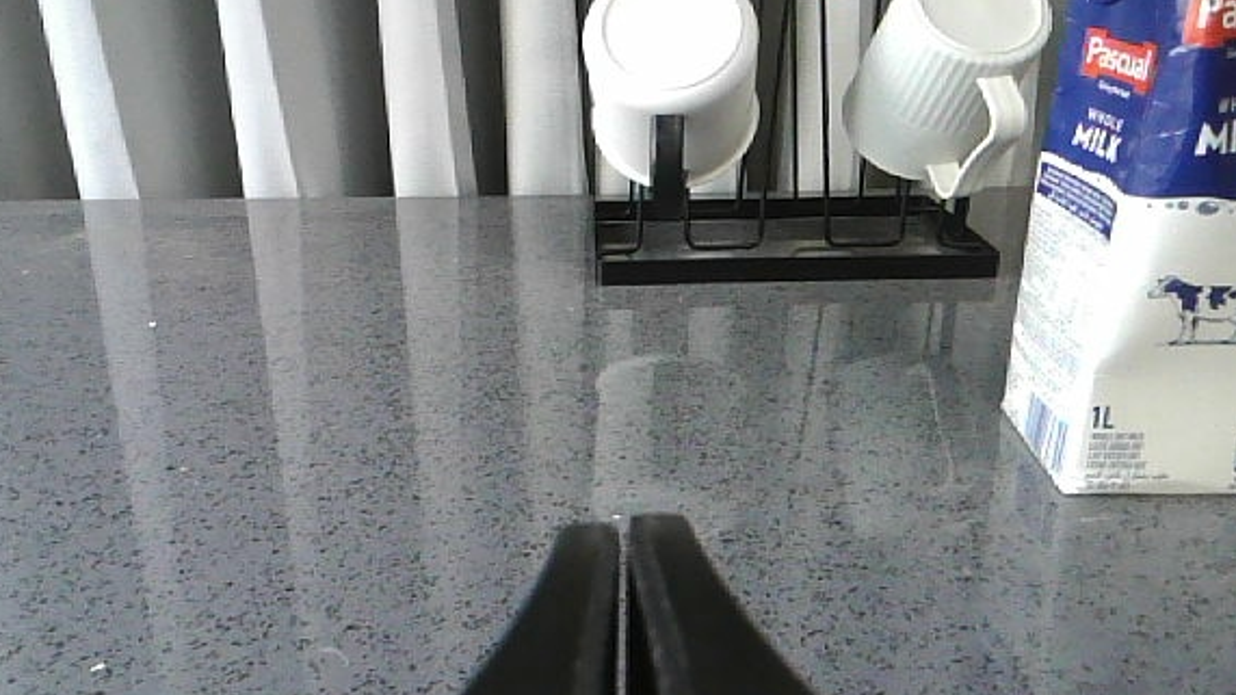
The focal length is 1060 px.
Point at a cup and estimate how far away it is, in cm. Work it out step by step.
Location: (934, 100)
Opposite edges: (877, 32), (1025, 103)
Span in the image = √((1025 - 877)² + (103 - 32)²) = 164 px
Actual span ≈ 8.5 cm
Distance from the camera = focal length × actual span / span in the image = 1060 × 8.5 / 164 = 54.9 cm
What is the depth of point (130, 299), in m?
0.566
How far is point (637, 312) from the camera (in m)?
0.540
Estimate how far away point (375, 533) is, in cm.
35.5
